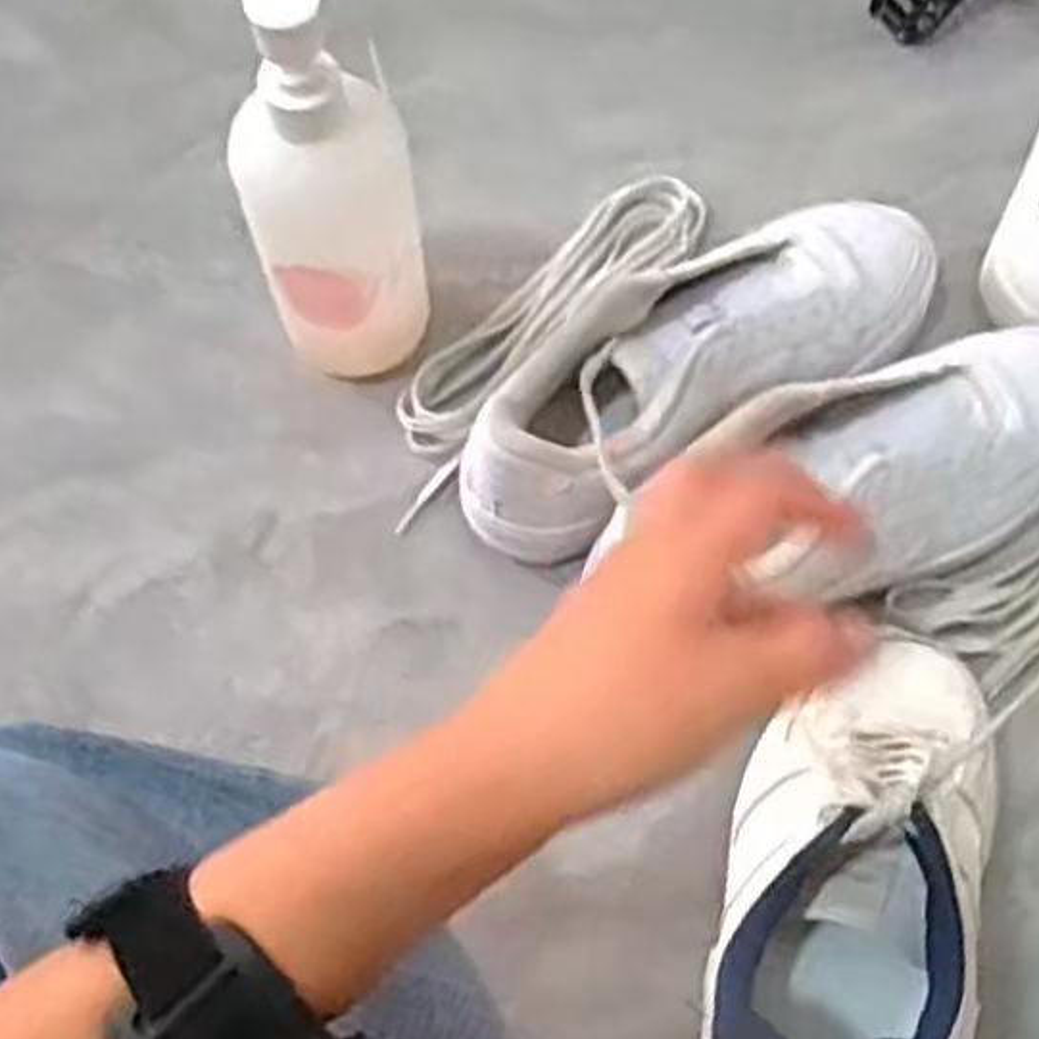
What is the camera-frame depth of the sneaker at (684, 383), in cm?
59.4
